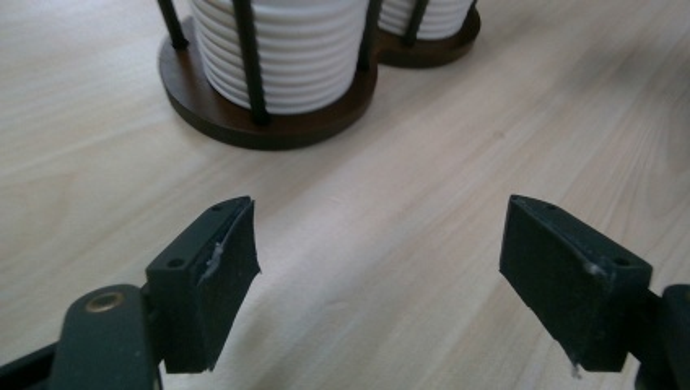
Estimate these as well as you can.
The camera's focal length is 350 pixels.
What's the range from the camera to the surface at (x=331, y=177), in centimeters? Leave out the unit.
15.6

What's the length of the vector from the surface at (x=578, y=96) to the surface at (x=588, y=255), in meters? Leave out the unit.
0.196

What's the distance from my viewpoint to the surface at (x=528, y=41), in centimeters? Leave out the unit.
24.7

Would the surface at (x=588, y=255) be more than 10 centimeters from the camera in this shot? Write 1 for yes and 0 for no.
0

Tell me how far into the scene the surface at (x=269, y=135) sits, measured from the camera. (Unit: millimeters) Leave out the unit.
151

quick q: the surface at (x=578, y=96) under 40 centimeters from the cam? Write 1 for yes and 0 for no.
1

